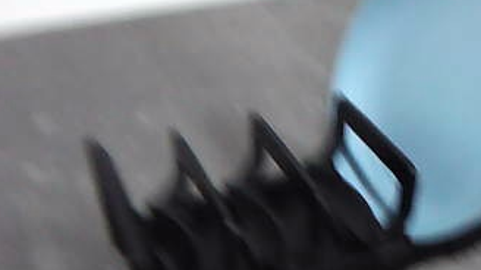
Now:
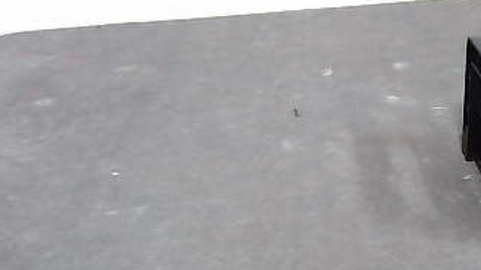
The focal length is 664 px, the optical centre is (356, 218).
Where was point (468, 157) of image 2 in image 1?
[113, 247]
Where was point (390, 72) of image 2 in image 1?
[32, 135]
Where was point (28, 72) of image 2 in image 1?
out of view
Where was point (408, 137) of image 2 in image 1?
[52, 227]
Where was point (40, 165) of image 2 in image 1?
out of view
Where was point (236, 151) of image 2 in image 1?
out of view
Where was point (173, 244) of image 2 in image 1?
out of view
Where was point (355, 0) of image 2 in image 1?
out of view
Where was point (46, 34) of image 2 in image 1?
out of view
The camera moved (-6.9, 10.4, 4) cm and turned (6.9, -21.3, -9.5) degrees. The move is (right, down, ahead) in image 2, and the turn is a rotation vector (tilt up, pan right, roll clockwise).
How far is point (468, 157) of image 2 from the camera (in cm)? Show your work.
Match in image 1: (113, 247)
Lens distortion: small
Corrected for the turn = (113, 247) rotated by (-6.9, 21.3, 9.5) degrees = (360, 305)
Parallax in y = 305 - 157 = 148 px
Pixels from centre = 305 - 218 = 87 px
Depth = (focal length * move down - pixels from centre * move ahead) / parallax = (664 * 10.4 - 87 * 4) / 148 = (6905.6 - 348) / 148 = 6557.6 / 148 = 44.3 cm
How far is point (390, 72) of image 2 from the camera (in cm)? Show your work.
Match in image 1: (32, 135)
Lens distortion: small
Corrected for the turn = (32, 135) rotated by (-6.9, 21.3, 9.5) degrees = (312, 192)
Parallax in y = 192 - 72 = 120 px
Pixels from centre = 192 - 218 = -26 px
Depth = (focal length * move down - pixels from centre * move ahead) / parallax = (664 * 10.4 - (-26) * 4) / 120 = (6905.6 - (-104)) / 120 = 7009.6 / 120 = 58.4 cm
